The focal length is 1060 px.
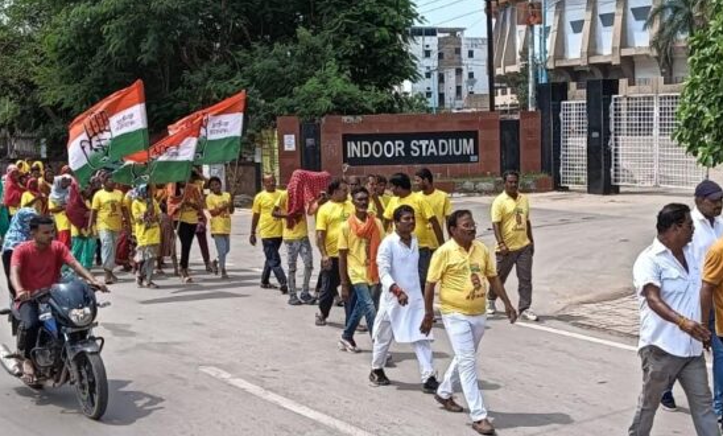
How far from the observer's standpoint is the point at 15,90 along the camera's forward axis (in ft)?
122

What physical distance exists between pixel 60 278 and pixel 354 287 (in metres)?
2.81

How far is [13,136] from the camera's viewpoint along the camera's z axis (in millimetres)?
43104

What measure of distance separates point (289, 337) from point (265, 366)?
140cm

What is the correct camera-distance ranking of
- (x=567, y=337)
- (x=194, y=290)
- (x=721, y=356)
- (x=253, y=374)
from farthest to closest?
(x=194, y=290) > (x=567, y=337) > (x=253, y=374) > (x=721, y=356)

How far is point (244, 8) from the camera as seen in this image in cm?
3236

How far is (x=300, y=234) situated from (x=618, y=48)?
71412 mm

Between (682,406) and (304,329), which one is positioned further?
(304,329)

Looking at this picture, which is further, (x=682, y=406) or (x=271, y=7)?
(x=271, y=7)

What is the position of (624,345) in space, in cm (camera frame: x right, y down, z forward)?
(257, 124, 1046)

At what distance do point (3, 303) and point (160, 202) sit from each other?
10.7 ft

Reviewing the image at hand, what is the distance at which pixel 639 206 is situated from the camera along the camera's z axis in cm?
2417

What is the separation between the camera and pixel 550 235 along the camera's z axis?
19.5 metres

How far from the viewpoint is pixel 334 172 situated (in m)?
28.4

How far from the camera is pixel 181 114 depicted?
31.3 meters

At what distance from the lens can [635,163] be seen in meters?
27.3

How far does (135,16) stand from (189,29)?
5.53ft

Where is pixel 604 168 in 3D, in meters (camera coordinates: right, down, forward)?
(6.20, -1.26, 27.13)

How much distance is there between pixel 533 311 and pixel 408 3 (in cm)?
2113

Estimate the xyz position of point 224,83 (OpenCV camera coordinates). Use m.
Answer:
(-3.90, -3.82, 29.95)

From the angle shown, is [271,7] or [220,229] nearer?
[220,229]

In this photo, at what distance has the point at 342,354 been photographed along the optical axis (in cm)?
989

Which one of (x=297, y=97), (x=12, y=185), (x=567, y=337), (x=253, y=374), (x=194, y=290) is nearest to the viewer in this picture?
(x=253, y=374)
